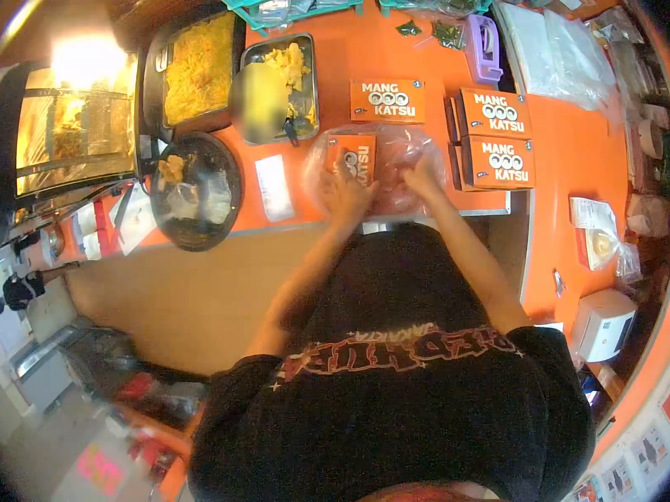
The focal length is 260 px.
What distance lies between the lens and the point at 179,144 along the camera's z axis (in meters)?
0.621

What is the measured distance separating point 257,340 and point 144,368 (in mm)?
2028

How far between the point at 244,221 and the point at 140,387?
2.045 meters

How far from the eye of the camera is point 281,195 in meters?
0.663

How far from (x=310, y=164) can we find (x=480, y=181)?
0.382 metres

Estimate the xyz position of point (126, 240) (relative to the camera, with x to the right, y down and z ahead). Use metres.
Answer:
(-0.846, -0.052, 0.794)

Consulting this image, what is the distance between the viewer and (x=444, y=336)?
0.246m

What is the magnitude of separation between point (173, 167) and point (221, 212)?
0.754ft

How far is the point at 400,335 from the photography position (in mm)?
264

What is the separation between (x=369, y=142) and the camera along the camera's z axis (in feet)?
1.761

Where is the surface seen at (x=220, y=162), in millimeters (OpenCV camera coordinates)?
(-309, -242, 617)

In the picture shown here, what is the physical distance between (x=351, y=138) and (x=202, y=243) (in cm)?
50.7

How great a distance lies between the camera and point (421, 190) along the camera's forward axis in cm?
50.5

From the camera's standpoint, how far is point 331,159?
55.5cm

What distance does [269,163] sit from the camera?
0.646m

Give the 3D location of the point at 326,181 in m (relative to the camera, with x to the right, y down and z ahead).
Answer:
(-0.020, -0.153, 0.556)

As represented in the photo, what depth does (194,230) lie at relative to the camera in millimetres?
671
